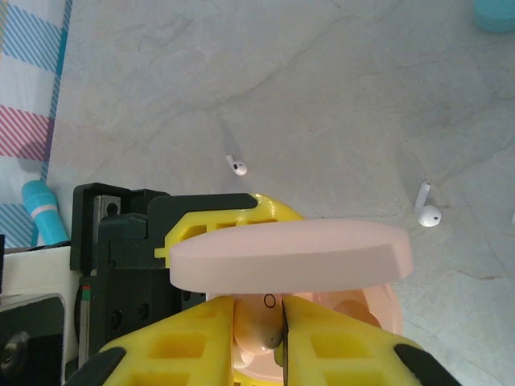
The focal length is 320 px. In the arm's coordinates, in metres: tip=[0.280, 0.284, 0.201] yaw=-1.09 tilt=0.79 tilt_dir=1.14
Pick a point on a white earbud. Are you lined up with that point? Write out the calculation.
White earbud: at (428, 215)
Spot straight below the gripper: (258, 313)
Offset right in the picture ≈ 0.035 m
Offset up in the picture ≈ 0.037 m
Picture right, in the arm's axes = (cos(yaw), sin(yaw)) = (cos(-1.09), sin(-1.09)) = (0.462, -0.887)
Picture up, in the arm's axes = (-sin(yaw), cos(yaw)) = (0.887, 0.462)
Move = offset right · picture right + offset up · picture up = 0.035 · (0.462, -0.887) + 0.037 · (0.887, 0.462) = (0.049, -0.014) m
Goal = tip + move = (0.280, 0.284) + (0.049, -0.014) = (0.329, 0.270) m
Distance to move = √(0.049² + (-0.014)²) = 0.051 m
Lined up (within 0.02 m)? 0.051 ≥ 0.02, so no
